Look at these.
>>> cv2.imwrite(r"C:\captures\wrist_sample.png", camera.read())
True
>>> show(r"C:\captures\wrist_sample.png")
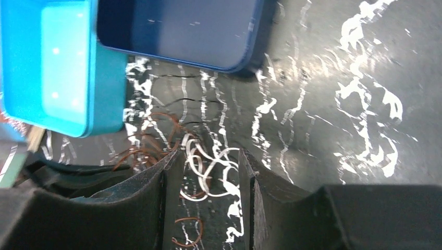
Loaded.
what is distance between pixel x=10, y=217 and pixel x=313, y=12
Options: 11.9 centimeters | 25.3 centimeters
25.3 centimeters
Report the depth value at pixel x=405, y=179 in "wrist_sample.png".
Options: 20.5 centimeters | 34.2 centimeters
20.5 centimeters
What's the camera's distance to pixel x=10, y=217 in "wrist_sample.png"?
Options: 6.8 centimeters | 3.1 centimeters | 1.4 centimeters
3.1 centimeters
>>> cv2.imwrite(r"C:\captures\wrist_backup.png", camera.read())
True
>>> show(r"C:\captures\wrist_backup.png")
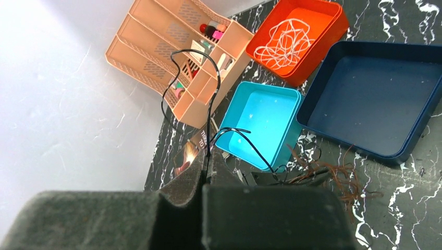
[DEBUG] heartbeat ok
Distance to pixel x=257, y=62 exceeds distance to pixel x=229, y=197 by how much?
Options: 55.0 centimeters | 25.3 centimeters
55.0 centimeters
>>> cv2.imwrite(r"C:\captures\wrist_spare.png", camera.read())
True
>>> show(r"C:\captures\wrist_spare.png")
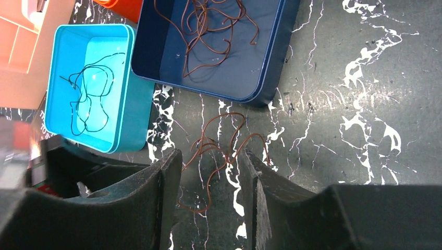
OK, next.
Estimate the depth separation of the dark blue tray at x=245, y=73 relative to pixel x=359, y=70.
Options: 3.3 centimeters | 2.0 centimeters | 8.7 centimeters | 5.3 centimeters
5.3 centimeters
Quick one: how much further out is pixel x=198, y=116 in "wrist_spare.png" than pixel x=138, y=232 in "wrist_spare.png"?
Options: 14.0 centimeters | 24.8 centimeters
24.8 centimeters
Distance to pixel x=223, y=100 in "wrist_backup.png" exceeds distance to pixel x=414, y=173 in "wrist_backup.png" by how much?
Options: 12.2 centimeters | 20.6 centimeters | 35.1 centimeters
35.1 centimeters
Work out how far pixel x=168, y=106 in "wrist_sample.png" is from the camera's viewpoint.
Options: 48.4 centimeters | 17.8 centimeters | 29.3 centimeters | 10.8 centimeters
29.3 centimeters
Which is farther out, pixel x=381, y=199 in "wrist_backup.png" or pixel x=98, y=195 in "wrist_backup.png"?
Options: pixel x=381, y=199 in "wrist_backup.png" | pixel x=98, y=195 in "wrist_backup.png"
pixel x=381, y=199 in "wrist_backup.png"
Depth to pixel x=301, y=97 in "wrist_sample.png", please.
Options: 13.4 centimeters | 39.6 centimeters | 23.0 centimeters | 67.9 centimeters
23.0 centimeters
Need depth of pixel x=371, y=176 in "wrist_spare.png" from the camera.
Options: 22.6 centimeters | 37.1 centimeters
22.6 centimeters
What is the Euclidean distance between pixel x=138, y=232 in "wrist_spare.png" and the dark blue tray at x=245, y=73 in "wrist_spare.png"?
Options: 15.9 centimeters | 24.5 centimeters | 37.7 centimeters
24.5 centimeters
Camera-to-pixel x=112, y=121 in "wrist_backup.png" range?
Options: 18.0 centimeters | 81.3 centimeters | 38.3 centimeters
81.3 centimeters
